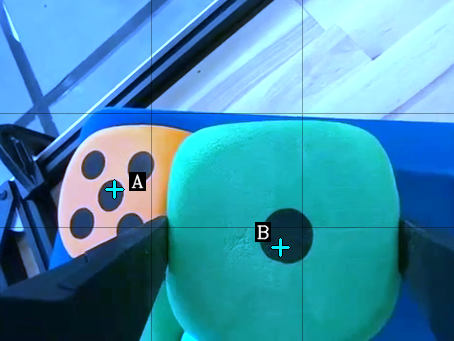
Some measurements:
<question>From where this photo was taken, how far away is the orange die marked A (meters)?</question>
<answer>0.162 m</answer>
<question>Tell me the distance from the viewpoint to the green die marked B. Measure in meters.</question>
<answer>0.096 m</answer>
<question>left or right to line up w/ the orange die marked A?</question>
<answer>left</answer>
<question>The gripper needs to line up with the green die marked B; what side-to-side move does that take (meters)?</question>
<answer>left: 0.002 m</answer>
